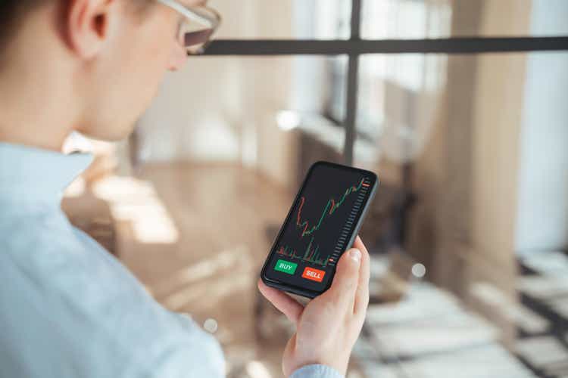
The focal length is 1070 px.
Question: In the actual world, the smartphone seen at (319, 229) is how far from the black phone case seen at (288, 218)? Round it.
Answer: Just about 4 cm.

Question: Quick sanity check: the smartphone seen at (319, 229) more than 60 cm out from the camera?
Answer: yes

Question: Am I right that the black phone case seen at (288, 218) is closer to the camera than point (137, 93), or not?
Answer: no

Question: How far off is point (39, 118) from whoever took this picture? Round it.
Answer: The camera is 79 cm from point (39, 118).

Question: Find the real distance, not the image one, between point (336, 48) and point (39, 118). Round it.
Answer: 68 cm

Question: Does point (67, 172) or point (336, 48) sit farther from the camera?
Answer: That would be point (336, 48).

Question: Judging from the image, how far is point (67, 172) from point (137, 93)? Round it.
Answer: That's roughly 8 cm.

